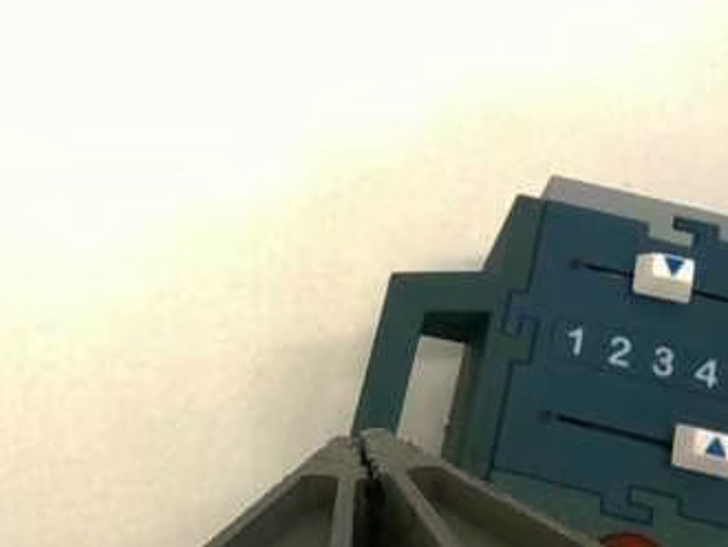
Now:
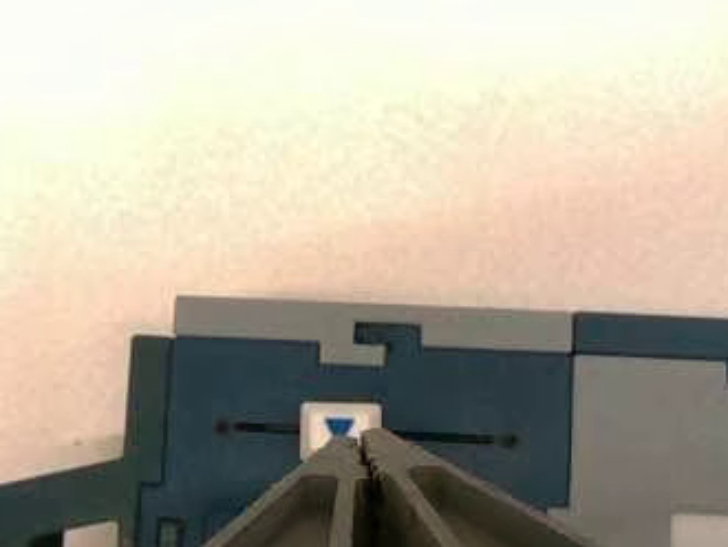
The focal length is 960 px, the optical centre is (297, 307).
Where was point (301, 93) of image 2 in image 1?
[111, 223]
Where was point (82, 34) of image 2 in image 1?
out of view
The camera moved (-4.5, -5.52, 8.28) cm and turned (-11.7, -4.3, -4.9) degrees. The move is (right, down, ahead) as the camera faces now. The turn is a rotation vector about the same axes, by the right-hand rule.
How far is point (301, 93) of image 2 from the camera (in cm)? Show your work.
Same point in image 1: (111, 223)
Lens distortion: small
With the camera's turn undone = (111, 223) rotated by (11.7, 4.3, 4.9) degrees = (195, 8)
Shift in x = 195 - 301 = -106 px
Pixels from centre = 195 - 297 = -102 px
Depth = (focal length * move right - pixels from centre * move ahead) / shift = (960 * (-4.5) - (-102) * 8.28) / (-106) = (-4320 - (-844.56)) / (-106) = -3475.44 / (-106) = 32.8 cm
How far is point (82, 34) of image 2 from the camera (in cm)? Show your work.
Same point in image 1: out of view, so can't triangulate
Depth ≈ 34.1 cm
